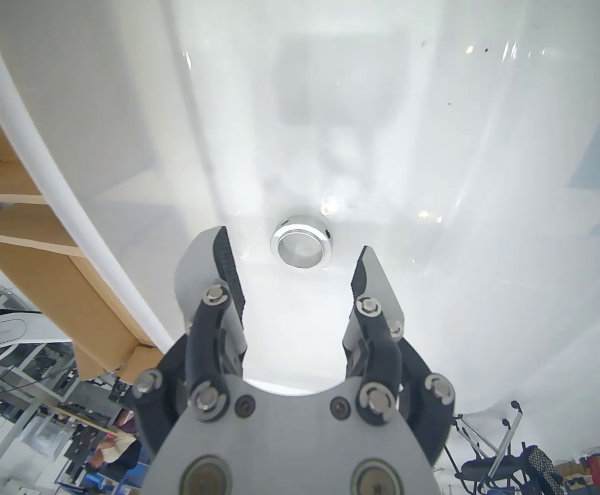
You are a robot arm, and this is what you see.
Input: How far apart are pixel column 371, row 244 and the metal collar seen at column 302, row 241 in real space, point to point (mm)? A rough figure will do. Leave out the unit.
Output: 56
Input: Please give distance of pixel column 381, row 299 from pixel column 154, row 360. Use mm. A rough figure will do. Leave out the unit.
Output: 453
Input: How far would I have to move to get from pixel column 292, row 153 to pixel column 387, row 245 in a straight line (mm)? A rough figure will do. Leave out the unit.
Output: 101
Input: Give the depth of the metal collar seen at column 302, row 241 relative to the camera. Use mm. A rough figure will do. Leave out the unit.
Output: 178
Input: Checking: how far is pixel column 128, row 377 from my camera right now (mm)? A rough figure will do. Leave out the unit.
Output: 381
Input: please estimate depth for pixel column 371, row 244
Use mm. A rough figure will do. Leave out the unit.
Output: 179
